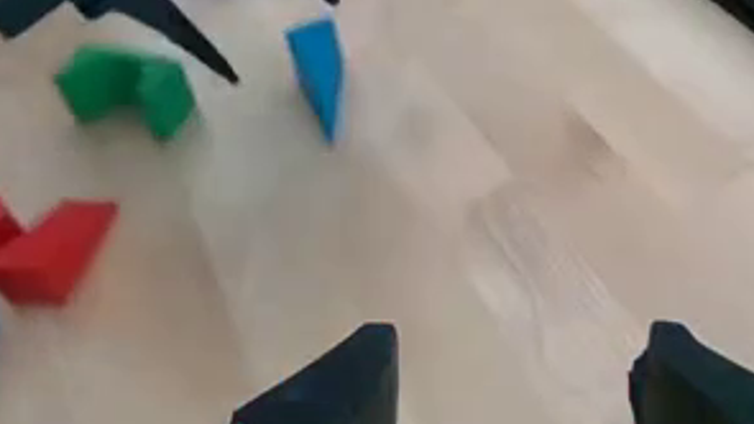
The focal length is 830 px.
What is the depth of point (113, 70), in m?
0.421
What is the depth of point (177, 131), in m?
0.422
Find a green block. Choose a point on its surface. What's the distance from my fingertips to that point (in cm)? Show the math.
Where the fingertips would meet: pixel (529, 351), depth ≈ 10.9 cm
Green block: pixel (123, 90), depth ≈ 43.0 cm
Ahead = object depth − fingertip depth = 43.0 − 10.9 = 32.1 cm
Right of the fingertips ≈ -17.9 cm
Down from the fingertips ≈ -8.0 cm
Total distance = √(ahead² + right² + down²) = √(32.1² + (-17.9)² + (-8.0)²) = 37.6 cm
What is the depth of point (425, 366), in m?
0.318
